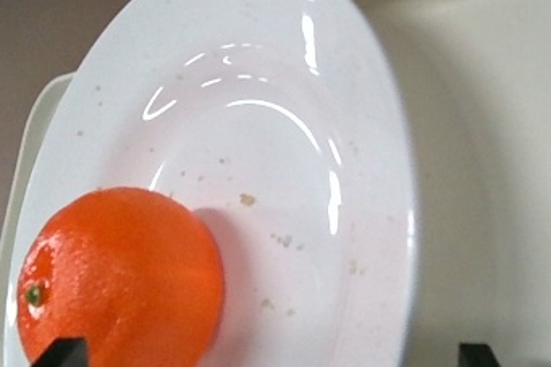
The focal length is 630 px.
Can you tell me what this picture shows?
It shows a bright orange citrus fruit sitting on a shiny white dish with some crumbs on it.
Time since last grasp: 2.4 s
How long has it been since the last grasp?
2.4 seconds
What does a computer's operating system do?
It manages the computer's hardware and lets other programs run on it.
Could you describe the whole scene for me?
A white, glossy dish holds an orange citrus fruit and a scattering of small crumbs, with bright light reflecting off its surface. Beneath the dish is a pale tray, and a brownish surface shows in the upper left corner. Two dark tips, probably the gripper's, poke in at the bottom edge.
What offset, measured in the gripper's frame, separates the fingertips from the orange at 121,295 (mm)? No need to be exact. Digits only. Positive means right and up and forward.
-51, +4, +33
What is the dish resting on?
It appears to be resting on a pale, cream-coloured tray.
